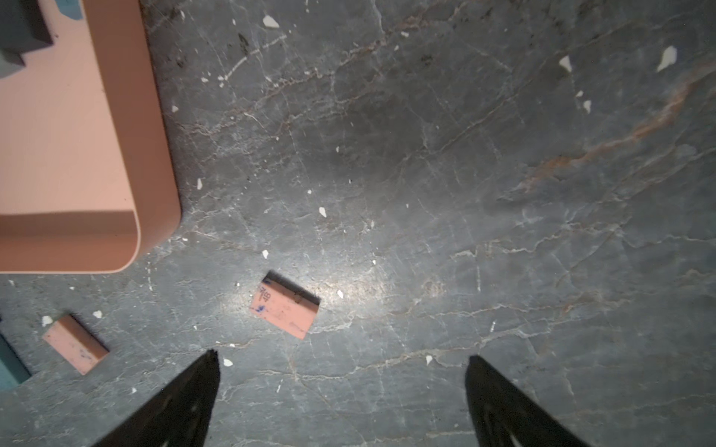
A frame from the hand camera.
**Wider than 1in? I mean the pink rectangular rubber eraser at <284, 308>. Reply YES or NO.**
YES

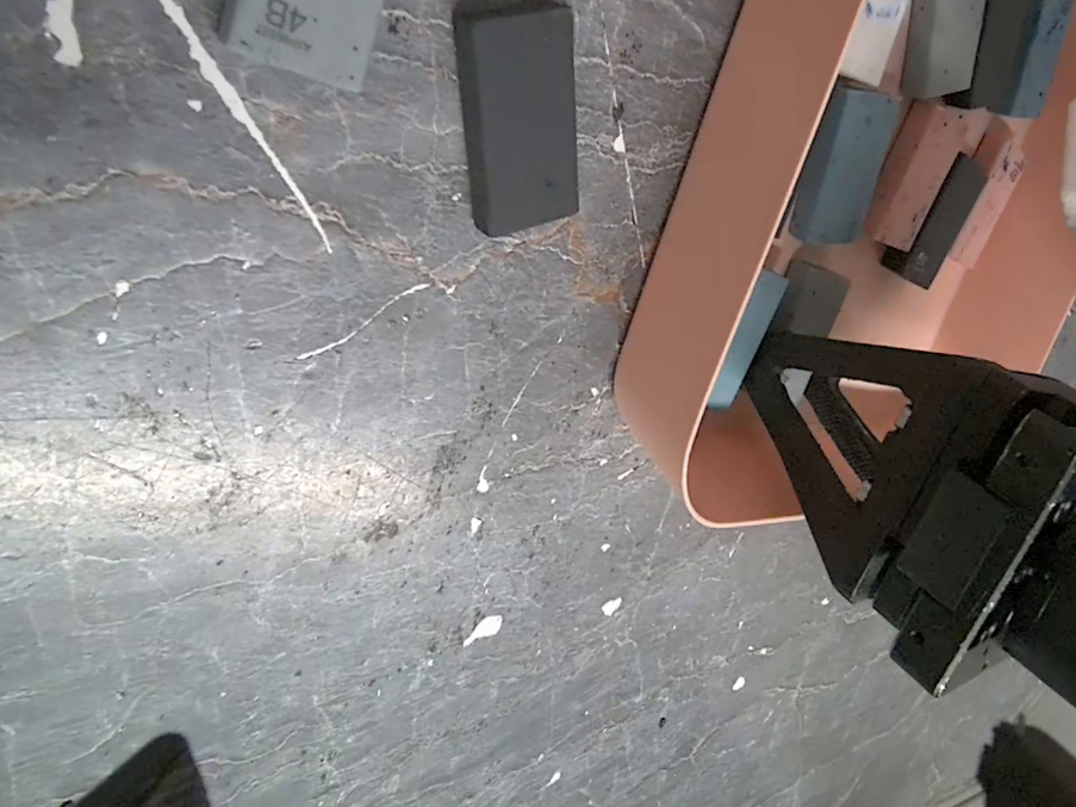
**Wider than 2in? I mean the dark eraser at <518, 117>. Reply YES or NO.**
NO

